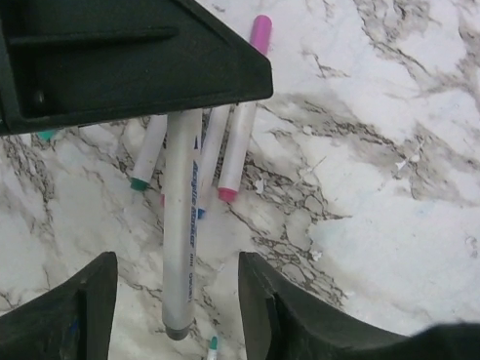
Q1. Say how far the tool tip is from the white pen near column 180, row 192.
A1. Approximately 1.0 inches.

